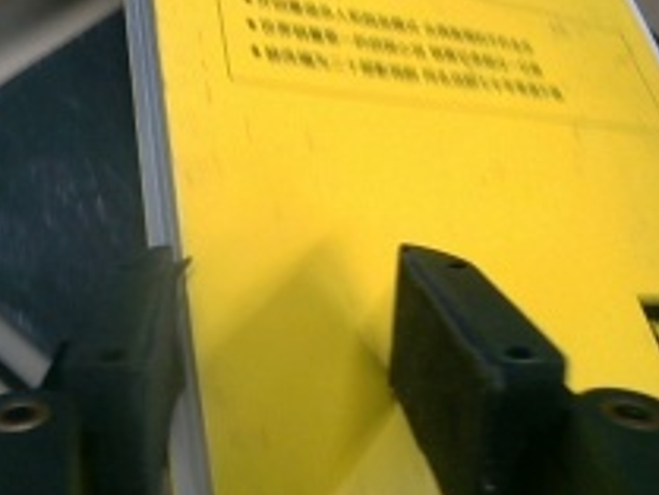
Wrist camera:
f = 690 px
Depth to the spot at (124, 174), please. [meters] 0.123m
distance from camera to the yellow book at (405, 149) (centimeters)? 13.2cm
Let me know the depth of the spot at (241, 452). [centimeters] 8.6cm
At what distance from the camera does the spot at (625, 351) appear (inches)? 5.1in
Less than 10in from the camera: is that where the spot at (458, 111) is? yes
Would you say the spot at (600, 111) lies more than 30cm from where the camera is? no
